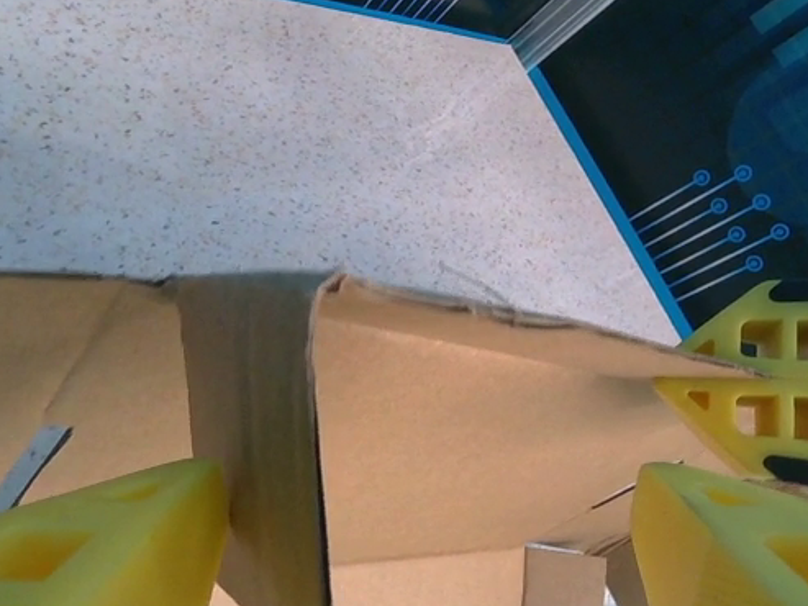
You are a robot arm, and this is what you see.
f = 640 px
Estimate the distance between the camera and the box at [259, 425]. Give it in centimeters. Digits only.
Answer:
8.5
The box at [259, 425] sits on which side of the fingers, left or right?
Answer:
left
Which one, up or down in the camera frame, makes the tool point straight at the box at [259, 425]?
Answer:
up
